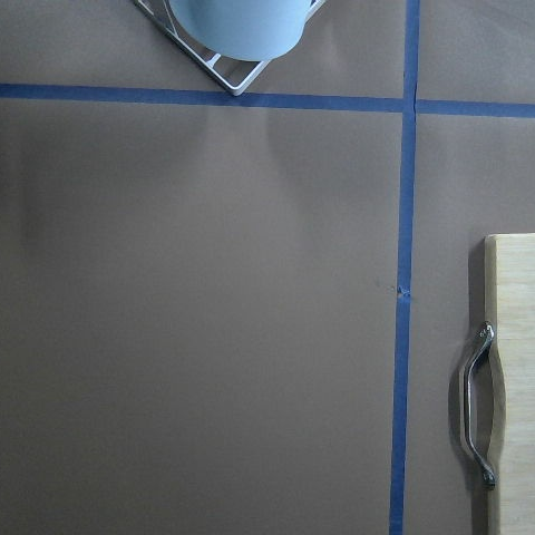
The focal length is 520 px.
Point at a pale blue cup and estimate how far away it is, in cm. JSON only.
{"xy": [253, 30], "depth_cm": 25.1}
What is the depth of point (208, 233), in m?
0.362
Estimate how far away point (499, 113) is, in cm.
37.1
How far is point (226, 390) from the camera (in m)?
0.364
